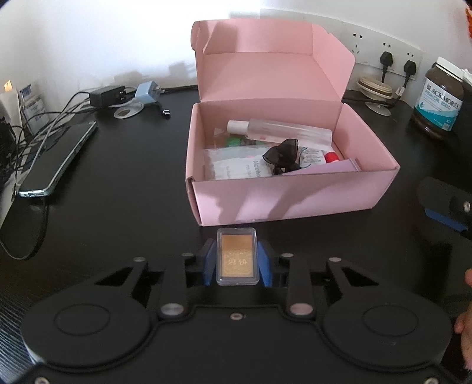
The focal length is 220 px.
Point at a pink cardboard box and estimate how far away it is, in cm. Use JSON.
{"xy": [287, 71], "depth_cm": 24.9}
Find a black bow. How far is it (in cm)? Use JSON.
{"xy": [282, 156], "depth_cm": 19.7}
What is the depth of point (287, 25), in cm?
25.0
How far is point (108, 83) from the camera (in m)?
0.388
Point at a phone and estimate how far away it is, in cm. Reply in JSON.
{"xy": [64, 154], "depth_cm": 23.9}
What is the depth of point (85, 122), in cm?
32.6
